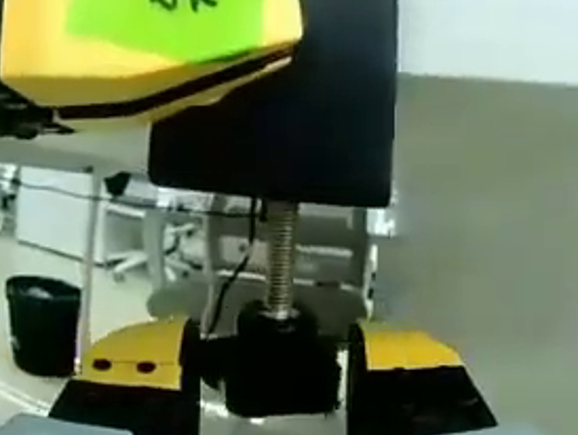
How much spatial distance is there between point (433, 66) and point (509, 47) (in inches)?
0.69

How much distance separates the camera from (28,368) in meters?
1.134

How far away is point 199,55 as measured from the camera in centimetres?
5.9

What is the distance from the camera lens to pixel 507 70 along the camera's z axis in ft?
0.261

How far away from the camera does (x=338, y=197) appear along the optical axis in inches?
3.24

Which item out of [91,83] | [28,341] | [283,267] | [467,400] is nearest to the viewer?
[91,83]

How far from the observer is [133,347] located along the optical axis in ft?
0.309

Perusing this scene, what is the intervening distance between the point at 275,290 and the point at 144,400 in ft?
0.136

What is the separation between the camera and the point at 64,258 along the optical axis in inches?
95.79

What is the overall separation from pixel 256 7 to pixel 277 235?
0.180 feet

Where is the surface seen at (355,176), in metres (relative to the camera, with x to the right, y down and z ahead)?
(0.012, -0.007, 0.081)

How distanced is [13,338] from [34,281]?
0.212 m

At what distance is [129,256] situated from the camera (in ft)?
8.743

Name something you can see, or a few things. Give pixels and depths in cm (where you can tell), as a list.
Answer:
- threaded screw [273, 254]
- black fixture [313, 72]: 8.0 cm

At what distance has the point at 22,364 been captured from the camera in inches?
44.72

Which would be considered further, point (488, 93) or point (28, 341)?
point (28, 341)

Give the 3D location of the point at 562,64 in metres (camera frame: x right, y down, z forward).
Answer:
(0.058, -0.029, 0.078)

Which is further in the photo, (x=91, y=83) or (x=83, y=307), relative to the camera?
(x=83, y=307)
